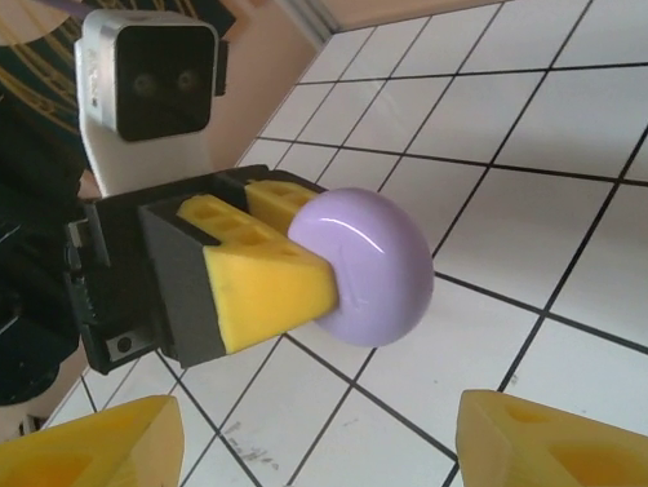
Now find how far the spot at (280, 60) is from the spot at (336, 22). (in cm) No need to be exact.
11 centimetres.
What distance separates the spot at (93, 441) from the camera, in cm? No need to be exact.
7 centimetres.
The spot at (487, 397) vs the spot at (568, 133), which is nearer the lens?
The spot at (487, 397).
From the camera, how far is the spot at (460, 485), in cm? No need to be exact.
29 centimetres.
